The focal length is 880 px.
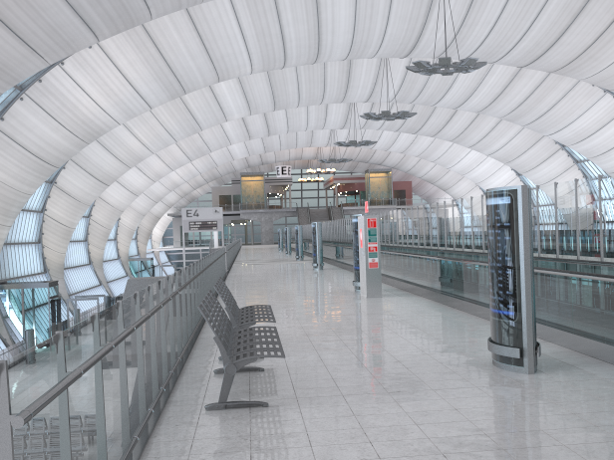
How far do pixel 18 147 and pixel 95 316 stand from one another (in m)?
44.0

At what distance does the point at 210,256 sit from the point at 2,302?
117 feet

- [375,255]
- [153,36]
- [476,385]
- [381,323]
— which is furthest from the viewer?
[153,36]

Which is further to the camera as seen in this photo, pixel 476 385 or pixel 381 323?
pixel 381 323

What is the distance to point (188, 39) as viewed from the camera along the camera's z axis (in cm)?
4562

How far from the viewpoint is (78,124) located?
48.1m

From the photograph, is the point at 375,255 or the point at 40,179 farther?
the point at 40,179

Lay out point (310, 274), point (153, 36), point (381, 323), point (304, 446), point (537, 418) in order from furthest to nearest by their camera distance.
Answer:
point (153, 36)
point (310, 274)
point (381, 323)
point (537, 418)
point (304, 446)

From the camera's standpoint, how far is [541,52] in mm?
50373

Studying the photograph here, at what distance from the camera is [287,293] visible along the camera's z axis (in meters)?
22.0

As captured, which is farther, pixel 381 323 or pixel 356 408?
pixel 381 323

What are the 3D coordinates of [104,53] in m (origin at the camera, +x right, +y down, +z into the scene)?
(-9.96, -8.73, 44.44)

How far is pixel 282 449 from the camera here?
611 centimetres

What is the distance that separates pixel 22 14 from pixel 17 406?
1100 inches

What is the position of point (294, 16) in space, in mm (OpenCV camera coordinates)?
(-621, -11048, 45807)

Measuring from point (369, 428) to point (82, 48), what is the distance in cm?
3013

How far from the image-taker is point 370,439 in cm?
627

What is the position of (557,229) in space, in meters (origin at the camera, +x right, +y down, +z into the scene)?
(4.35, -0.01, 15.06)

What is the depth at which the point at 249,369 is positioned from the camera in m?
9.65

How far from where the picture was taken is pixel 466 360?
969 cm

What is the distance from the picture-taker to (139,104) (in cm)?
4949

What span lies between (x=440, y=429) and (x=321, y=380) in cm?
253

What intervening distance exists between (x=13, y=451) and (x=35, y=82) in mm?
43355
